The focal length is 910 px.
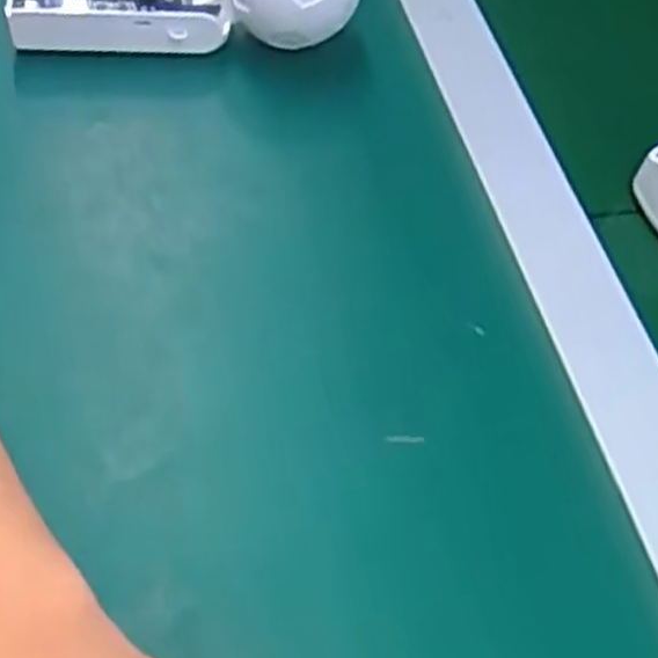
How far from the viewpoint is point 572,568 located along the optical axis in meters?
0.346

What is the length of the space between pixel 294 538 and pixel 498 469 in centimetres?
8.2

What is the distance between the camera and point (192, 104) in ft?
1.430

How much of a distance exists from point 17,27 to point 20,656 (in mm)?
319

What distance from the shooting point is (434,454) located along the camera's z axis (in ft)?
1.157

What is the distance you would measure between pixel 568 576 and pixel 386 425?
8.3 cm

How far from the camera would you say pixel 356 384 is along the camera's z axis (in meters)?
0.367

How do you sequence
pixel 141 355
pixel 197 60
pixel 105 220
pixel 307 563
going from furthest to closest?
pixel 197 60, pixel 105 220, pixel 141 355, pixel 307 563

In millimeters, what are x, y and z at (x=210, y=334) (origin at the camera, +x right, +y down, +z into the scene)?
(-50, 2, 372)

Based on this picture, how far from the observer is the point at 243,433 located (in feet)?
1.128

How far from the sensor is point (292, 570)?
32.4 centimetres

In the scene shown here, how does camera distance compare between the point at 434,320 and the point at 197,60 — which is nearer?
the point at 434,320

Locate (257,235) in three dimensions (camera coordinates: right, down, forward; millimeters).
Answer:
(-33, -41, 403)

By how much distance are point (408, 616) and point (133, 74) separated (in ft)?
0.935

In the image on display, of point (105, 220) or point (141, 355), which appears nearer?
point (141, 355)

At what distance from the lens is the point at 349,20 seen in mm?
455

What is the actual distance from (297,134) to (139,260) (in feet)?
0.332

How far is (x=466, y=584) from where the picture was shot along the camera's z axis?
1.111ft

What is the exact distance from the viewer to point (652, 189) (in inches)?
17.15

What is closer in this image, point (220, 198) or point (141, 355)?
point (141, 355)

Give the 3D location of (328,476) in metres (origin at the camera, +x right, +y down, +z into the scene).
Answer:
(-0.002, 0.055, 0.341)

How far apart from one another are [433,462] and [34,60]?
281 mm

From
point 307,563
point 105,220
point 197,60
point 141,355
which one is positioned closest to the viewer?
point 307,563
